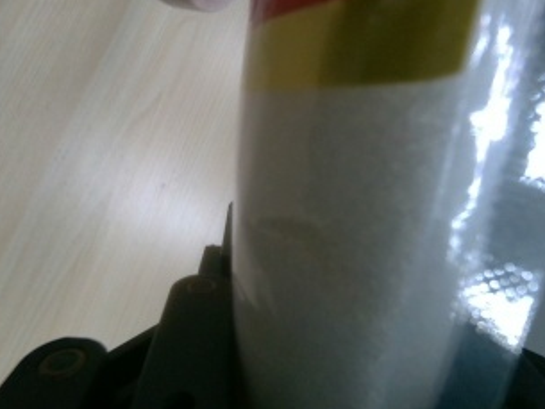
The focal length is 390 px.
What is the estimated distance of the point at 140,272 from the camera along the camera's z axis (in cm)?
36.9

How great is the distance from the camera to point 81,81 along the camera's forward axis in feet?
0.731

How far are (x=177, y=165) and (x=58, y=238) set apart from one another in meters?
0.143

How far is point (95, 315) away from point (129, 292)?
4.6 centimetres

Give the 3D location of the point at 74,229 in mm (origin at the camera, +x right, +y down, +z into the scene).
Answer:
(-135, 17, 259)

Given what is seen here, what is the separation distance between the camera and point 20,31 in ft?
0.582

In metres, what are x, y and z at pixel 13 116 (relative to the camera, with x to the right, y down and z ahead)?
(-0.130, -0.044, 0.188)

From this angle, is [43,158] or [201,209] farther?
[201,209]

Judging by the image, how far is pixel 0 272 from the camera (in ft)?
0.696

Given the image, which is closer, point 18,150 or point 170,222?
point 18,150

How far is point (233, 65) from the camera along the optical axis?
1.339ft

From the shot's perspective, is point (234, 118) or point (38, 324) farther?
point (234, 118)

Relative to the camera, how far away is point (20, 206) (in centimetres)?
21.0

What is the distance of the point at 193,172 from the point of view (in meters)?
0.405

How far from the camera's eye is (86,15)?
0.690ft

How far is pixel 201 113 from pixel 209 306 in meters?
0.327

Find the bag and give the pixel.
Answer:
(363,208)

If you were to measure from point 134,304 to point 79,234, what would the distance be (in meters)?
0.136
